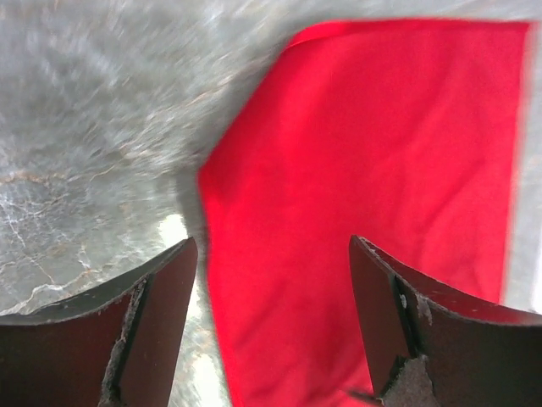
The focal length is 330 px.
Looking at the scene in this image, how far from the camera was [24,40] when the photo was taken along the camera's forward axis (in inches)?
5.30

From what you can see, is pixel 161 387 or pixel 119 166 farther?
pixel 119 166

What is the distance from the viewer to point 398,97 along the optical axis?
27.5 cm

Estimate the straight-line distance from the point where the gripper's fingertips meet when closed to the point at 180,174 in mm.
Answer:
71

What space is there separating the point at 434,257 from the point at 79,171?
35.1 cm

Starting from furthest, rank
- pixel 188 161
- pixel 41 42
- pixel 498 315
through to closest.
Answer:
1. pixel 188 161
2. pixel 41 42
3. pixel 498 315

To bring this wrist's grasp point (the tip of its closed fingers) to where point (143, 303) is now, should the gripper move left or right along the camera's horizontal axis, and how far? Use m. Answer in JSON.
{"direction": "left", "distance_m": 0.034}

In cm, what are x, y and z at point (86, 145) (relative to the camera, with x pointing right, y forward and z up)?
(-8.9, 15.5, 2.8)

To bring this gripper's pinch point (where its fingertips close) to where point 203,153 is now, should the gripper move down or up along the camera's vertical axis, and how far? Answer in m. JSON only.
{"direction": "up", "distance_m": 0.048}

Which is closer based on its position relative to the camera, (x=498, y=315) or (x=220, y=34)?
(x=498, y=315)

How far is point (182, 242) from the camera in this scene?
0.136 metres

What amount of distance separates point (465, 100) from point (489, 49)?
0.066m

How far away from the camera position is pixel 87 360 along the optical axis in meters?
0.063

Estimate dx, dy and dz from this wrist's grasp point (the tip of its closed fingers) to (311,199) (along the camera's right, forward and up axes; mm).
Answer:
(28, 95, 22)

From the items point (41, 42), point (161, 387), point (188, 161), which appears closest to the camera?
point (161, 387)

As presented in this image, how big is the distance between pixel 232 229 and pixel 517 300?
1.997 ft

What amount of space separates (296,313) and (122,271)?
13.8 cm

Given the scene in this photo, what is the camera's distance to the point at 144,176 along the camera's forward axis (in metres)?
0.173

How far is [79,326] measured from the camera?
0.200 feet

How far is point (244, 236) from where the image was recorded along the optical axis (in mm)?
217

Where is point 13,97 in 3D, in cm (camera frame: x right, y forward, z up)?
(-10.9, 13.6, 4.5)

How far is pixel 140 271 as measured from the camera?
103 mm

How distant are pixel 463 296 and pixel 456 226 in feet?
1.115

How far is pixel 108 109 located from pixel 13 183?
52mm

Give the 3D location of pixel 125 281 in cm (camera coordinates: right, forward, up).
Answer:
(-4.3, 9.4, -2.2)

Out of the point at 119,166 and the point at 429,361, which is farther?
the point at 119,166

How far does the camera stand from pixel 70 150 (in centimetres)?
15.1
